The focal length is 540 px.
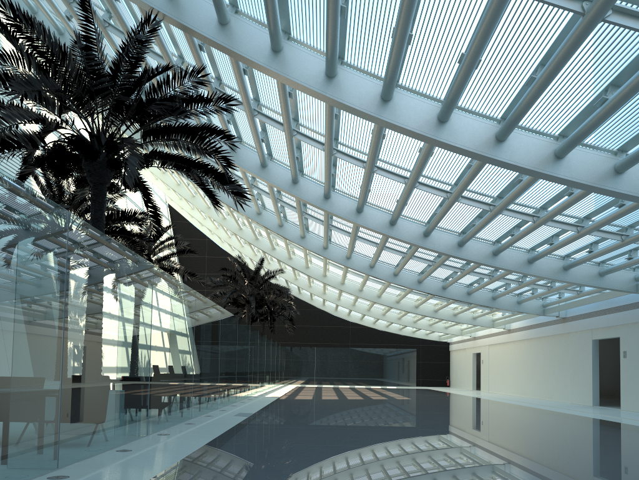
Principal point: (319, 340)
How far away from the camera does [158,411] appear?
8.86 metres

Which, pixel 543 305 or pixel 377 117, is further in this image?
pixel 543 305

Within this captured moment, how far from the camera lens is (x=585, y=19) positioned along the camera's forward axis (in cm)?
565

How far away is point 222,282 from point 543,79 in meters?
21.6

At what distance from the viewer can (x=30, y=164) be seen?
9613 mm

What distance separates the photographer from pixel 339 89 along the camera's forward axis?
28.2 ft

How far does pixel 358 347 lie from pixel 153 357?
1231 inches

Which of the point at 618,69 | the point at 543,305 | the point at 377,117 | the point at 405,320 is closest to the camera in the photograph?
the point at 618,69

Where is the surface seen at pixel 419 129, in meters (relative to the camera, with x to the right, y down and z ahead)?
(1.58, -3.34, 8.56)

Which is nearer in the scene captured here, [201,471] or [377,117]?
[201,471]

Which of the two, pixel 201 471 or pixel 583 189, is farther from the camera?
pixel 583 189

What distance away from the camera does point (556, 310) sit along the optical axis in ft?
64.0

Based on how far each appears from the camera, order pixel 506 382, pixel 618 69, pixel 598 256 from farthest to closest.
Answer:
pixel 506 382 → pixel 598 256 → pixel 618 69

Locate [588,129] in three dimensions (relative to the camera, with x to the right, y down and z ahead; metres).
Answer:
(3.72, -2.93, 7.52)

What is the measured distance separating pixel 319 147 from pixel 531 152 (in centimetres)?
480

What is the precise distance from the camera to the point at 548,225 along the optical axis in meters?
11.7

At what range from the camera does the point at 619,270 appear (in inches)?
572

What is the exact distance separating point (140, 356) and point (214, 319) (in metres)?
5.43

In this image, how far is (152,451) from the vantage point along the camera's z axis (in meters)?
6.94

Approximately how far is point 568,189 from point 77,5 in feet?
36.6

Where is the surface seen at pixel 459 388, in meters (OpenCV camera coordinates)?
(9.39, 3.15, 36.46)

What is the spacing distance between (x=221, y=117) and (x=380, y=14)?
6.49m

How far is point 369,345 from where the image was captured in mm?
39331
